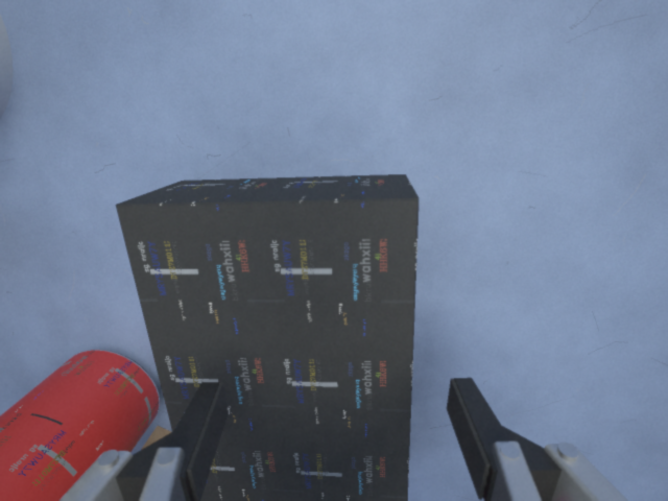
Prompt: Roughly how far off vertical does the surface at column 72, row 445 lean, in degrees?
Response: 0 degrees

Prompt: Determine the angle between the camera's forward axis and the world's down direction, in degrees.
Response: 21 degrees

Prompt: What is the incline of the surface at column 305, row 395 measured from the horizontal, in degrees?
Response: 0 degrees

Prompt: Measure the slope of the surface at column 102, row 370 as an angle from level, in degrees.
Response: 90 degrees

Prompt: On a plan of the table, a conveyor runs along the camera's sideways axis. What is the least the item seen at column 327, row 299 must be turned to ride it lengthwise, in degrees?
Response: 88 degrees

